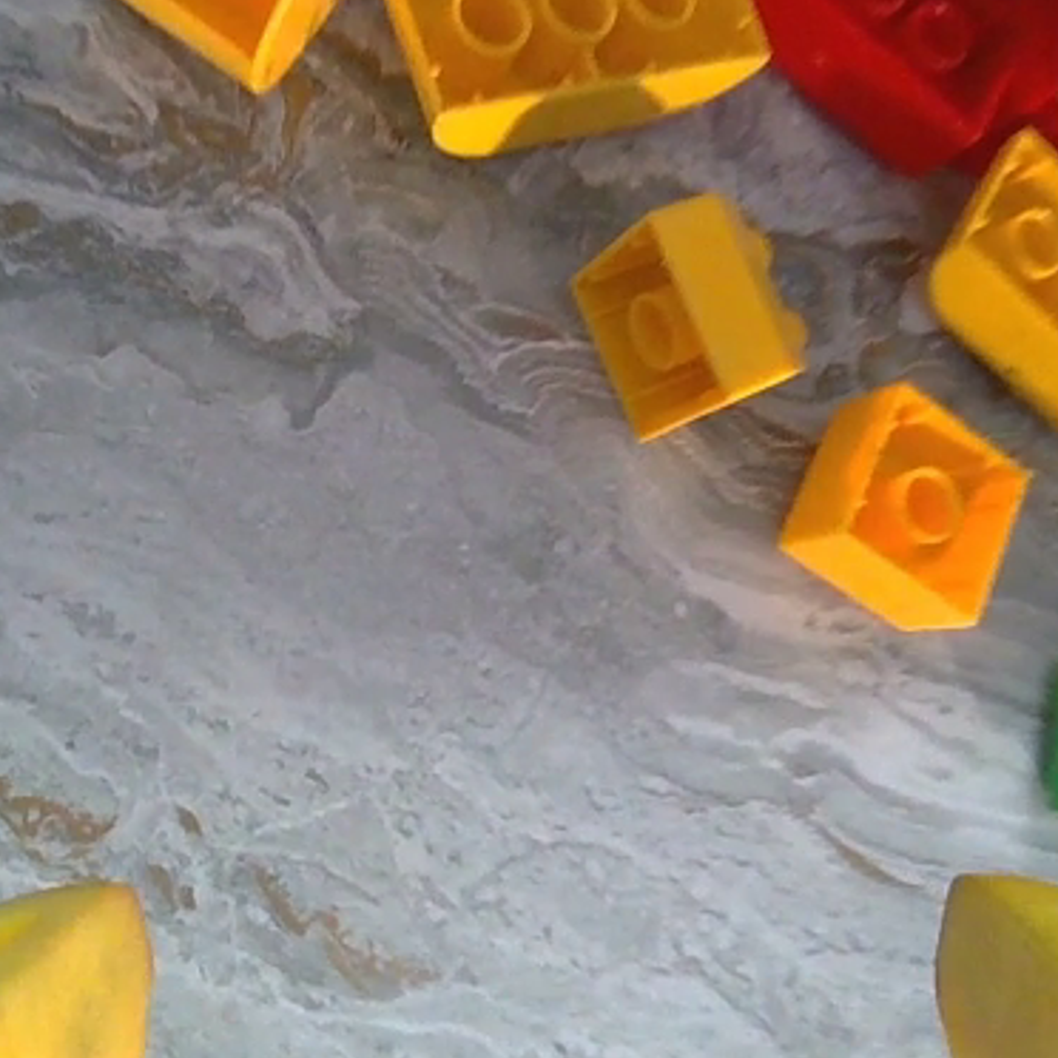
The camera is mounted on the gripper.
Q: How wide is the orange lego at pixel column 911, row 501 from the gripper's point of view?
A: 4 centimetres or so.
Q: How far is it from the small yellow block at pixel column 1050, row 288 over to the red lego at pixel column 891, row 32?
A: Roughly 6 centimetres in a straight line.
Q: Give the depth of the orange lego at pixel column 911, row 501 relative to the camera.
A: About 20 centimetres.
